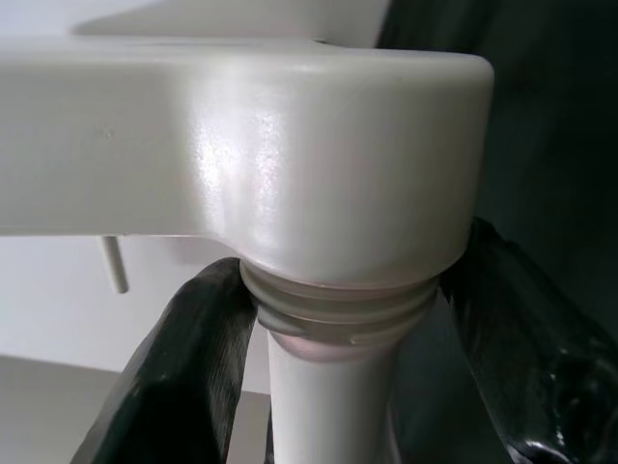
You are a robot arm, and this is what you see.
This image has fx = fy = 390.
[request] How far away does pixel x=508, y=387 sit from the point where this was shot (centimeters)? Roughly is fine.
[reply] 6 cm.
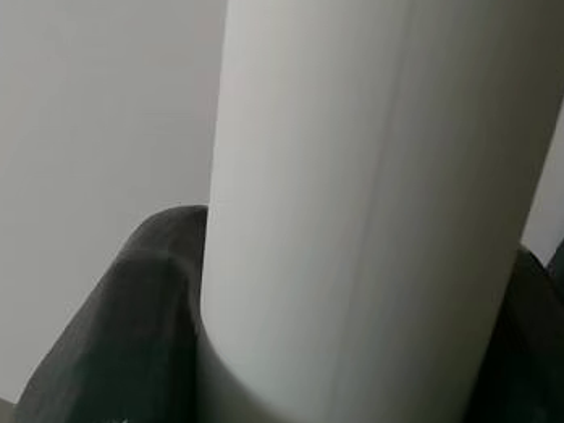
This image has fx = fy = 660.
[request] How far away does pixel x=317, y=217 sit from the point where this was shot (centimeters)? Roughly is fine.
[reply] 6 cm.
